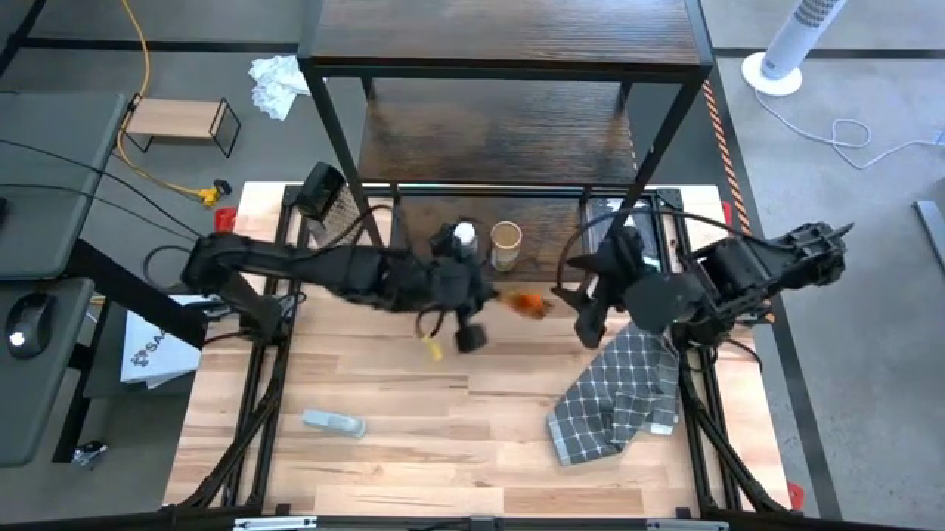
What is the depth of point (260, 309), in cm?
88.2
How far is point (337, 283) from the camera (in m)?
0.596
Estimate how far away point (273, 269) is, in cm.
61.2
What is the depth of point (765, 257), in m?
0.545
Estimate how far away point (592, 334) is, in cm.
59.8
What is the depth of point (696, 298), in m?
0.525
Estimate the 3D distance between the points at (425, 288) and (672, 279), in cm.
28.2
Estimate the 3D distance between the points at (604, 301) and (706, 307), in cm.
12.4
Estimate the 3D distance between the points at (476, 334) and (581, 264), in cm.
18.7
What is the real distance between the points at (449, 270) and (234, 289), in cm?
39.1
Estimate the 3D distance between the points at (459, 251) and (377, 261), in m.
0.119
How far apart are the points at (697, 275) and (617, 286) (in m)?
0.089
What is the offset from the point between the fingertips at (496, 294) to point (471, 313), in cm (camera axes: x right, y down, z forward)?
-4.2, 2.6, -6.2
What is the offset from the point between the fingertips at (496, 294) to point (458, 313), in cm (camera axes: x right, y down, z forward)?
-6.2, 2.4, -7.4
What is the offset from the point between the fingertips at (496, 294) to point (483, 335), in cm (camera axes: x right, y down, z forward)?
-2.4, 5.5, -9.7
